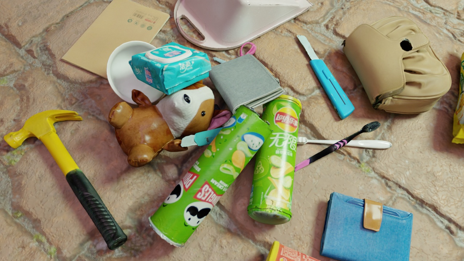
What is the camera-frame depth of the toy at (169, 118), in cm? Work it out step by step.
Edge pixels: (117, 139), (214, 94)
True size across the line of sight ≈ 18.7 cm
Size in pixels = √((214 − 117)² + (139 − 94)²) = 107 px
Focal length ≈ 330 px
Depth = focal length × true size / size in pixels = 330 × 18.7 / 107 = 57.7 cm
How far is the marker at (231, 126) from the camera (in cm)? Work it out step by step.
Edge pixels: (245, 106), (245, 155)
True size across the line of sight ≈ 9.3 cm
Size in pixels = 155 − 106 = 49 px
Depth = focal length × true size / size in pixels = 330 × 9.3 / 49 = 62.6 cm
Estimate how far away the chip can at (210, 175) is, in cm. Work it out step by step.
Edge pixels: (259, 116), (161, 237)
True size across the line of sight ≈ 24.7 cm
Size in pixels = √((259 − 161)² + (237 − 116)²) = 156 px
Depth = focal length × true size / size in pixels = 330 × 24.7 / 156 = 52.2 cm
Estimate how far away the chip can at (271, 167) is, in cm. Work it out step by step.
Edge pixels: (282, 94), (269, 224)
True size across the line of sight ≈ 22.3 cm
Size in pixels = √((282 − 269)² + (224 − 94)²) = 131 px
Depth = focal length × true size / size in pixels = 330 × 22.3 / 131 = 56.2 cm
